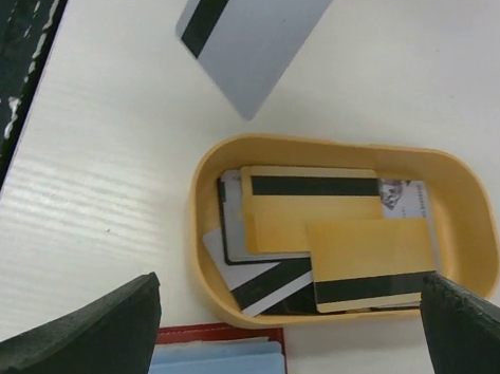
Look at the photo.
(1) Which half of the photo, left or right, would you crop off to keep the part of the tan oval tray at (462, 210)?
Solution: left
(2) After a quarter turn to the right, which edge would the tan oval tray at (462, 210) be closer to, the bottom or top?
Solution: bottom
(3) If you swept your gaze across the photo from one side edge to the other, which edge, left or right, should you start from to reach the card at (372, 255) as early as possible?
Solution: right
